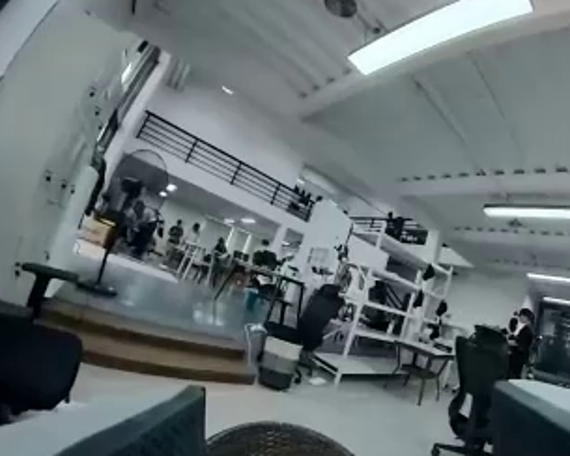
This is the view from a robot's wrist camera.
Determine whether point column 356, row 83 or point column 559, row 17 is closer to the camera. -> point column 559, row 17
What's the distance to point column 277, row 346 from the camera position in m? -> 2.48 metres
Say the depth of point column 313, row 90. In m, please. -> 2.85 metres
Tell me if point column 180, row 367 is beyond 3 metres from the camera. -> no
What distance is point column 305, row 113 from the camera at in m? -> 2.94 metres
